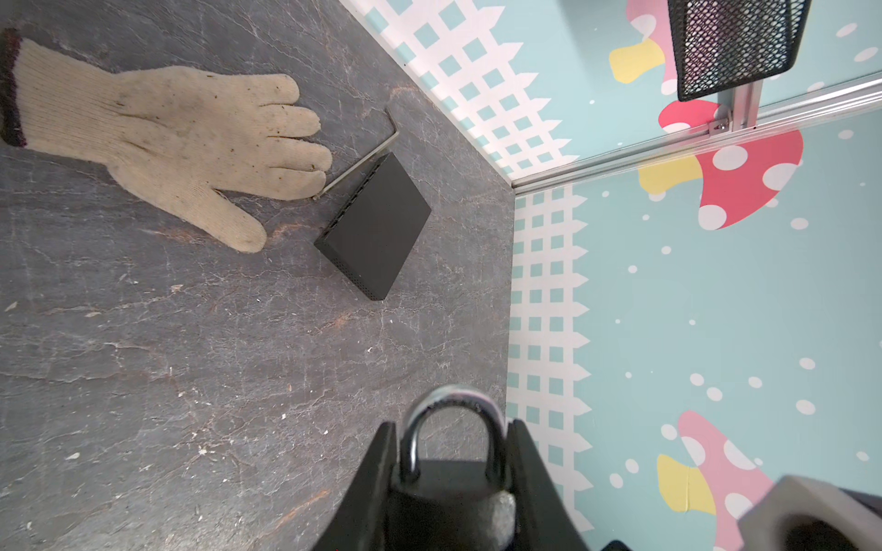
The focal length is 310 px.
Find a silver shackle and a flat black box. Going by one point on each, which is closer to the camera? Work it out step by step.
Silver shackle: at (452, 394), depth: about 8.3 cm
Flat black box: at (377, 224), depth: about 38.4 cm
Depths: 8.3 < 38.4
Closer: silver shackle
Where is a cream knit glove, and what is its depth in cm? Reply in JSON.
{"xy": [166, 138], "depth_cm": 24.2}
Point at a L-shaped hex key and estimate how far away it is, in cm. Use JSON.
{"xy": [363, 164], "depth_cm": 40.6}
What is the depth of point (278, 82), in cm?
31.9
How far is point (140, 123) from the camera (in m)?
0.231
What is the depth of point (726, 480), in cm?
45.8
